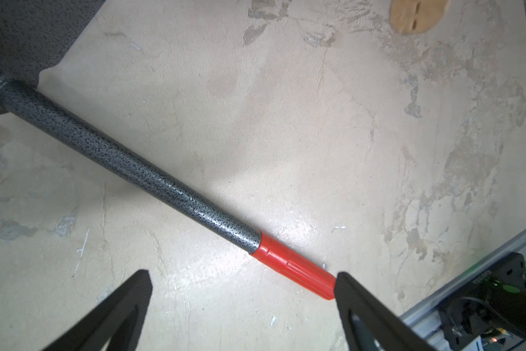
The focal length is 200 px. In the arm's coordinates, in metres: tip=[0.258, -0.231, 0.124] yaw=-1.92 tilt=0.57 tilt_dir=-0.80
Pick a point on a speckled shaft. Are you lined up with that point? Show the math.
Speckled shaft: at (16, 95)
Going straight down, the gripper lands at: (220, 234)
Error right in the picture ≈ -0.143 m
Error up in the picture ≈ 0.100 m
Picture right, in the arm's axes = (cos(yaw), sin(yaw)) = (cos(-1.92), sin(-1.92)) = (-0.342, -0.940)
Picture up, in the arm's axes = (-sin(yaw), cos(yaw)) = (0.940, -0.342)
Move = error right × picture right + error up × picture up = -0.143 × (-0.342, -0.940) + 0.100 × (0.940, -0.342) = (0.143, 0.100) m
New position = tip + move = (0.258, -0.231) + (0.143, 0.100) = (0.401, -0.131) m
Length of the move = √(0.143² + 0.100²) = 0.174 m
Lined up (within 0.02 m)? 0.174 ≥ 0.02, so no
